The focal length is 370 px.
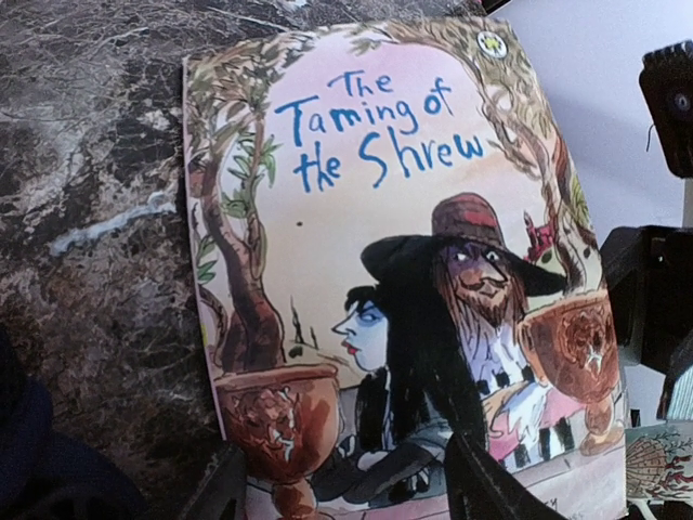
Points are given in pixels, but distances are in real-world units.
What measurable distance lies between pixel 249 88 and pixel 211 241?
55 mm

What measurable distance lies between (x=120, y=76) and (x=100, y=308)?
0.08 meters

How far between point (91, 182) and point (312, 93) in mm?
76

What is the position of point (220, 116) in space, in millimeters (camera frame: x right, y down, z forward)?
(-39, -48, 114)

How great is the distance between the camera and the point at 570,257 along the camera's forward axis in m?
0.10

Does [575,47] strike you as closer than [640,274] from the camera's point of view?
No

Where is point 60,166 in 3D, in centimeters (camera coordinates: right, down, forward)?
(-8.4, -2.9, 8.8)

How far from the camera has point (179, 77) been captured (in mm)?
119

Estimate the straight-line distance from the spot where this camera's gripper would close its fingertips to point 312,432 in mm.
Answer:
12

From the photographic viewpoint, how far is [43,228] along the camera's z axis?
0.271 ft

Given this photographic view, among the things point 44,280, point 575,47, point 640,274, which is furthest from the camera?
point 575,47

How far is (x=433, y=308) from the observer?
102 millimetres

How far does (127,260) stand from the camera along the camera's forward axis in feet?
0.32

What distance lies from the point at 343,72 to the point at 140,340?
0.11 m

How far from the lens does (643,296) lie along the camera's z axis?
133 mm

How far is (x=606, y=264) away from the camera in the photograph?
12.6 centimetres

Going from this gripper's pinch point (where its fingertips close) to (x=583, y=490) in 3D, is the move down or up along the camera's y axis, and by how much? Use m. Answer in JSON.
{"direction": "down", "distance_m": 0.023}

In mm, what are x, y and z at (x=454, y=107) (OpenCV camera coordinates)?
(39, -51, 113)

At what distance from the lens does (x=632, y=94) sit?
0.36 metres

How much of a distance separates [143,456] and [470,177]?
5.03 inches

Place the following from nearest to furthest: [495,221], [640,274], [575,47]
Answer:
[495,221], [640,274], [575,47]

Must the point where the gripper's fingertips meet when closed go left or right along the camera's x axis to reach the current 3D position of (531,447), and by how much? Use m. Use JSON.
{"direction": "right", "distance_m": 0.057}

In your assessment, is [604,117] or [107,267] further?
[604,117]

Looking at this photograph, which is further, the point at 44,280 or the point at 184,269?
the point at 184,269

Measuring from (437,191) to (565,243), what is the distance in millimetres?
46

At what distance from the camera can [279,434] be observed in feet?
0.31

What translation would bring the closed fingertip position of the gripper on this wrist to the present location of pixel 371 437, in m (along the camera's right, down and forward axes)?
(0.007, -0.006, 0.002)
